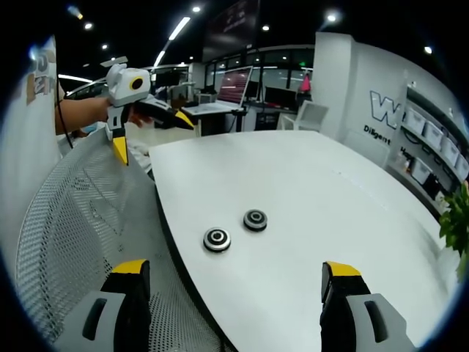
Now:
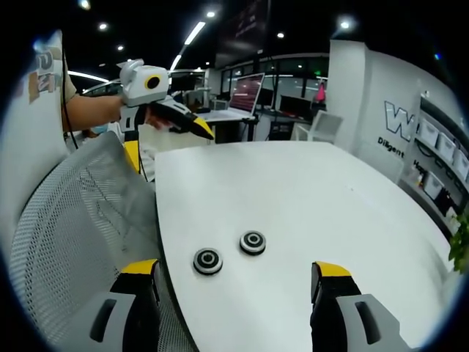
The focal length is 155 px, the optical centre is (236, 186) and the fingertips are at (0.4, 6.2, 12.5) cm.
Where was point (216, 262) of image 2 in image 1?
[225, 239]
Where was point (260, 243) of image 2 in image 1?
[262, 220]
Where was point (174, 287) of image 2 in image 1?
[187, 267]
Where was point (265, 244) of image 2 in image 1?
[266, 221]
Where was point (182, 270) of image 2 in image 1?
[193, 250]
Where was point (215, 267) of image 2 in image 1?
[224, 243]
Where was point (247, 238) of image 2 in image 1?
[250, 216]
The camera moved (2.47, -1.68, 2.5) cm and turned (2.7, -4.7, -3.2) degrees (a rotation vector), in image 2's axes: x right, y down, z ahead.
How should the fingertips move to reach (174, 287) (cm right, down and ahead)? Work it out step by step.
Same point in image 1: (187, 267)
Lens distortion: too large to triangulate
Estimated depth: about 17.1 cm
Right of the camera: about -8.6 cm
Down from the camera: about 14.2 cm
From the fingertips = (right, down, depth) - fingertips = (-8.6, 14.2, 17.1) - (0.4, 6.2, 12.5) = (-9.0, 8.0, 4.6) cm
Would the fingertips close on that exact spot? no
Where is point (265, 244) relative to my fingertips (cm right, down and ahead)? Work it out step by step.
Same point in image 1: (266, 221)
Lens distortion: too large to triangulate
Estimated depth: about 23.9 cm
Right of the camera: about 4.8 cm
Down from the camera: about 9.6 cm
From the fingertips = (right, down, depth) - fingertips = (4.8, 9.6, 23.9) - (0.4, 6.2, 12.5) = (4.4, 3.4, 11.4) cm
Would the fingertips close on that exact spot? no
